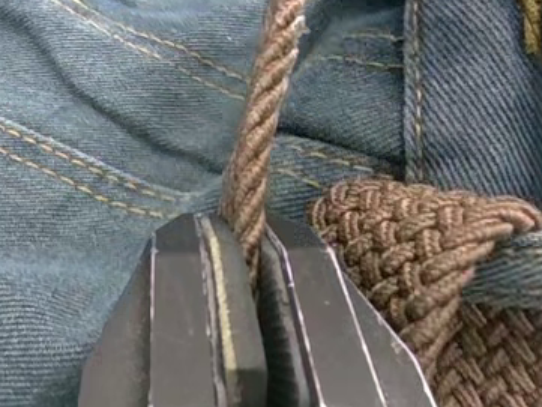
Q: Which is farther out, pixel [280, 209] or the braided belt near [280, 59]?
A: pixel [280, 209]
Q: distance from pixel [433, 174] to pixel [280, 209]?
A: 27mm
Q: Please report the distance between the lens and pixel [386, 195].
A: 91mm
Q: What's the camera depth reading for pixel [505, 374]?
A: 86mm
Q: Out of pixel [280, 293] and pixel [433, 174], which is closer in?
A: pixel [280, 293]
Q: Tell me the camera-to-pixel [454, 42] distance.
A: 105mm
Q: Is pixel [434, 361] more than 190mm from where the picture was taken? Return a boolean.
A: false
